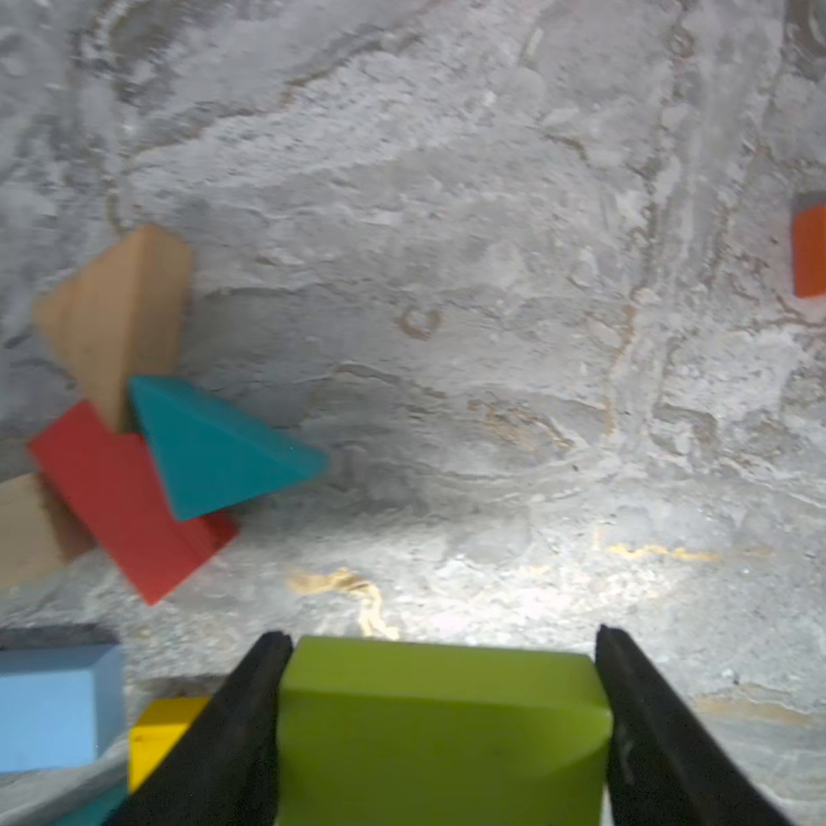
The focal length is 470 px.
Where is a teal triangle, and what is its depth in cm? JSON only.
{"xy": [226, 460], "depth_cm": 13.5}
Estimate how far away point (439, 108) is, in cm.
16.4
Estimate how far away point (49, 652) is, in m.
0.152
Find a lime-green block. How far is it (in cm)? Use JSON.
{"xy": [430, 738], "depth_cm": 7.5}
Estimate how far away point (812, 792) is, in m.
0.180
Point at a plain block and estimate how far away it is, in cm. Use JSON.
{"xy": [17, 709], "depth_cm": 14.3}
